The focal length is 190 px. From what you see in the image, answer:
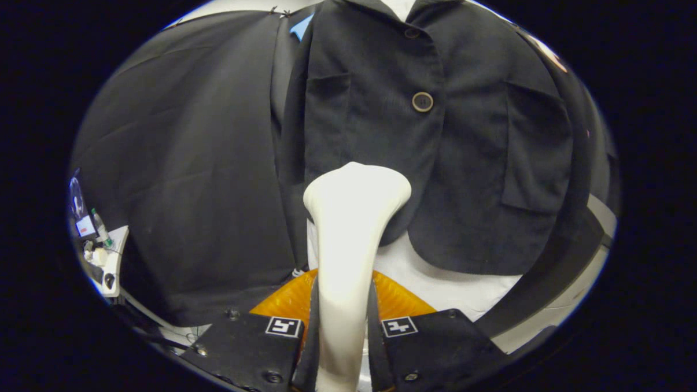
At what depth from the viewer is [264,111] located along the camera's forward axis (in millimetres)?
613

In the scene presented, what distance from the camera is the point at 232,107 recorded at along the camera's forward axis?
0.53m

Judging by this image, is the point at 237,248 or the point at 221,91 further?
the point at 237,248

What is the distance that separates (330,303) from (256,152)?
70.5 cm

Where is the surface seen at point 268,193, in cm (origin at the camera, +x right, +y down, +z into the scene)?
(-32.8, -1.2, 71.4)

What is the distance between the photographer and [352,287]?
10.1 centimetres

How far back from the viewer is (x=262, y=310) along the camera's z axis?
7.3cm

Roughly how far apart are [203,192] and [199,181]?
54mm

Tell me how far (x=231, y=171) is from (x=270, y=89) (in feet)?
1.36

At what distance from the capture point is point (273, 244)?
0.78m

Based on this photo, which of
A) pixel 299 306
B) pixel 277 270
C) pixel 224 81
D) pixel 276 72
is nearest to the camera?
pixel 299 306

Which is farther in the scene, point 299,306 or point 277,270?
point 277,270

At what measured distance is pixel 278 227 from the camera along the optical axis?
0.77m

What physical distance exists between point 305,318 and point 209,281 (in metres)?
0.86

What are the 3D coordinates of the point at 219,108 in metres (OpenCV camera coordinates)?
(-0.489, -0.381, 0.500)

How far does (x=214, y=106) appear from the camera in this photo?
0.48 m

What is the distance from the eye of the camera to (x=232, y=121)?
1.822ft
